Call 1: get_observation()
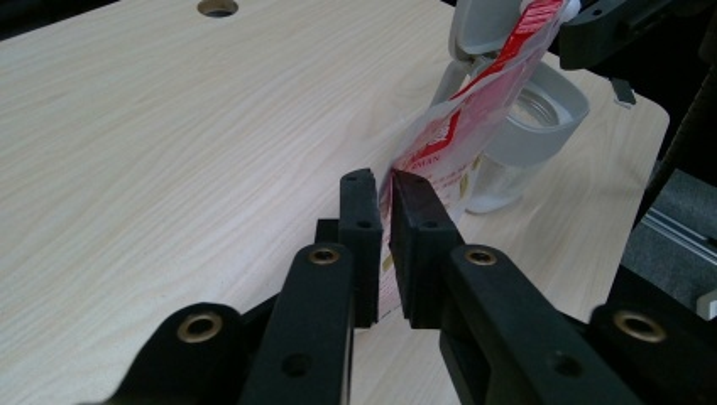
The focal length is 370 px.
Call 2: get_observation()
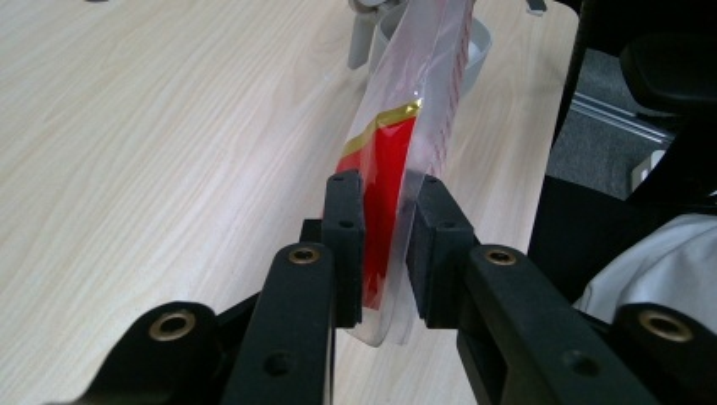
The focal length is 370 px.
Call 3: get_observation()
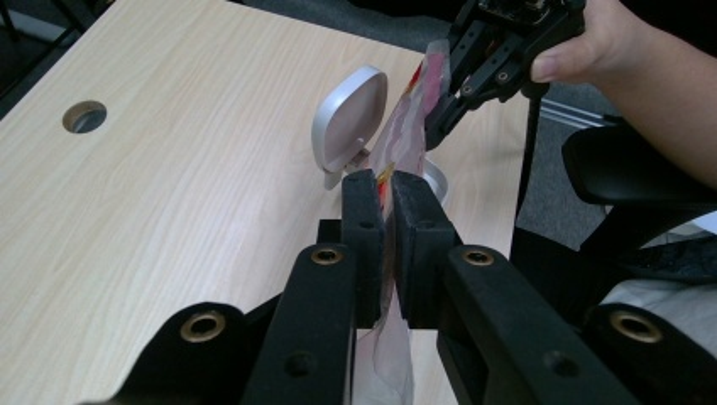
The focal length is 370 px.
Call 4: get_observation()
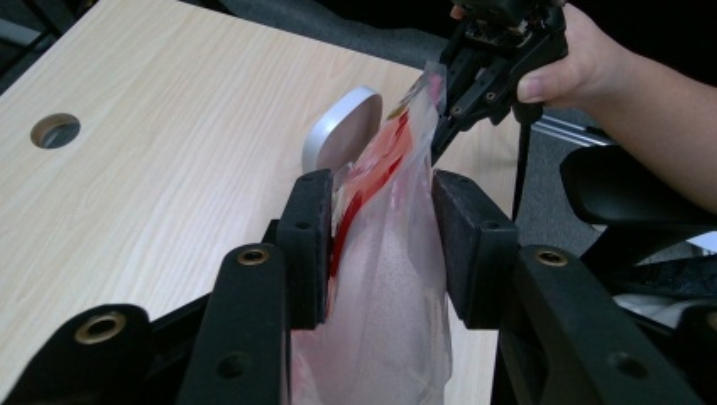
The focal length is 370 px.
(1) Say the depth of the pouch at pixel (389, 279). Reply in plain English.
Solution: Relative to the camera, the pouch at pixel (389, 279) sits at a depth of 9.1 centimeters.
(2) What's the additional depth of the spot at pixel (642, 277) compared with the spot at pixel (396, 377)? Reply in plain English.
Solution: The extra depth of the spot at pixel (642, 277) over the spot at pixel (396, 377) is 35.2 centimeters.
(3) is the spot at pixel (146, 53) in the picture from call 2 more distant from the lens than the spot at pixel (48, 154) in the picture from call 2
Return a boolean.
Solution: true
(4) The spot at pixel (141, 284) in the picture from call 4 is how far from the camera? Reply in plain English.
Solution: The spot at pixel (141, 284) in the picture from call 4 sits 34.2 centimeters from the camera.
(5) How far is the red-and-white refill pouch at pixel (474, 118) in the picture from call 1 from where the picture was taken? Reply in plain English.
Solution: Along the camera's viewing axis, the red-and-white refill pouch at pixel (474, 118) in the picture from call 1 is 14.7 centimeters out.
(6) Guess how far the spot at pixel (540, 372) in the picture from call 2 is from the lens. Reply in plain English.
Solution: The distance from the camera to the spot at pixel (540, 372) in the picture from call 2 is 4.9 centimeters.
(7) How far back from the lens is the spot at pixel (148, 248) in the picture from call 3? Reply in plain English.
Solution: The range from the camera to the spot at pixel (148, 248) in the picture from call 3 is 37.0 centimeters.
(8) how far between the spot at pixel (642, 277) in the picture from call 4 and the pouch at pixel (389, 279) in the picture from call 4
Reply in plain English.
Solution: The spot at pixel (642, 277) in the picture from call 4 and the pouch at pixel (389, 279) in the picture from call 4 are 49.1 centimeters apart.
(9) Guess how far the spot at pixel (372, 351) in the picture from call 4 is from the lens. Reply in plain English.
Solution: The depth at the spot at pixel (372, 351) in the picture from call 4 is 8.9 centimeters.
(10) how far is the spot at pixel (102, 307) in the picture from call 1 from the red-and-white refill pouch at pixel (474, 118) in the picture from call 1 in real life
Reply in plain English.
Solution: From the red-and-white refill pouch at pixel (474, 118) in the picture from call 1 to the spot at pixel (102, 307) in the picture from call 1 it is 25.4 centimeters.
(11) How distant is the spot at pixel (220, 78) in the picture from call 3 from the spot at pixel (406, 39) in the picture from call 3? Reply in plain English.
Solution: Taking depth into account, the spot at pixel (406, 39) in the picture from call 3 and the spot at pixel (220, 78) in the picture from call 3 are 97.1 centimeters apart.
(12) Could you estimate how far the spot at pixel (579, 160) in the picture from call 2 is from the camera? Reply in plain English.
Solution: Looking through the camera, the spot at pixel (579, 160) in the picture from call 2 is about 112.8 centimeters away.
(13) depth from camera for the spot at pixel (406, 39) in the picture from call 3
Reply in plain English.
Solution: The spot at pixel (406, 39) in the picture from call 3 lies at roughly 128.0 centimeters from the camera.
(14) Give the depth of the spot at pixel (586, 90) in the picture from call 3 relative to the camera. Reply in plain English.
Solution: The camera's distance to the spot at pixel (586, 90) in the picture from call 3 comes out to 133.9 centimeters.
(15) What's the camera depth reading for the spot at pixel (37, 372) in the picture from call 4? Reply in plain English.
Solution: The image puts the spot at pixel (37, 372) in the picture from call 4 at a depth of 5.0 centimeters.
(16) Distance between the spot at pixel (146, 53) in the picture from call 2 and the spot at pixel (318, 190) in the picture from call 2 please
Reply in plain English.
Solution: A string stretched from the spot at pixel (146, 53) in the picture from call 2 to the spot at pixel (318, 190) in the picture from call 2 would measure 23.6 centimeters.
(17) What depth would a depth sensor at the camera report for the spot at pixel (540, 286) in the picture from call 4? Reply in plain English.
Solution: In camera coordinates, the spot at pixel (540, 286) in the picture from call 4 has a depth of 6.5 centimeters.
